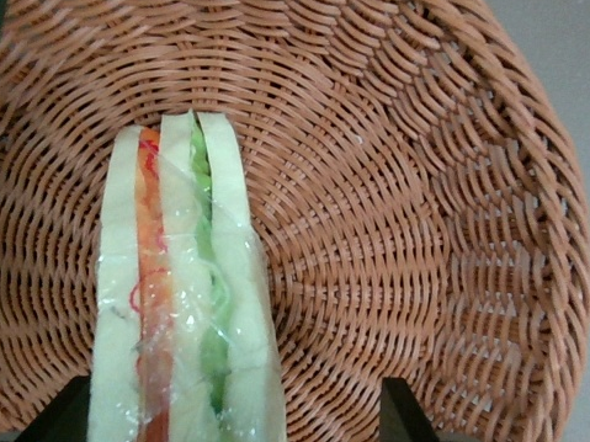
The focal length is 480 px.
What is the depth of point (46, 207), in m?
0.21
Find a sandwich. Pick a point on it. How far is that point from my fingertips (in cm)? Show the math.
Where the fingertips would meet: at (243, 384), depth ≈ 16.3 cm
Sandwich: at (184, 336), depth ≈ 13.3 cm
Ahead = object depth − fingertip depth = 13.3 − 16.3 = -3.0 cm
Right of the fingertips ≈ -1.4 cm
Down from the fingertips ≈ -2.3 cm
Distance = √(ahead² + right² + down²) = √((-3.0)² + (-1.4)² + (-2.3)²) = 4.0 cm
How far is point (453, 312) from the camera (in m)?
0.21
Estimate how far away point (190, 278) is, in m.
0.14
